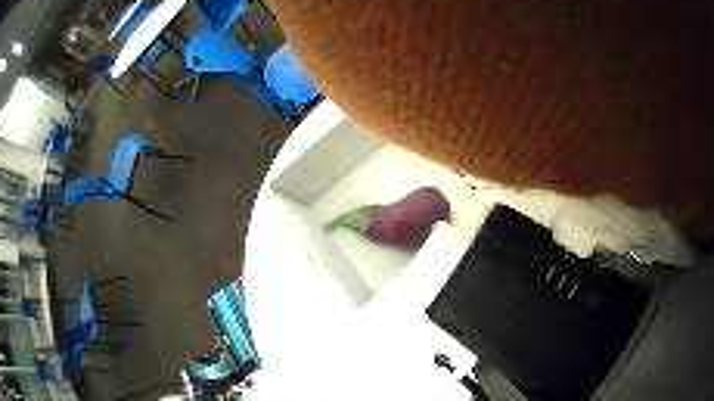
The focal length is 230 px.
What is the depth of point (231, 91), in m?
1.663
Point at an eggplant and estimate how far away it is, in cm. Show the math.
Position in the image: (402, 222)
Opposite edges: (384, 205), (397, 247)
Size in the image = √((397 − 384)² + (247 − 205)²) = 44 px
Actual size ≈ 7.3 cm
Depth = focal length × actual size ÷ size in the image = 230 × 7.3 ÷ 44 = 38.2 cm
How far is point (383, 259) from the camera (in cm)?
43.5
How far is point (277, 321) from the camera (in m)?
0.452
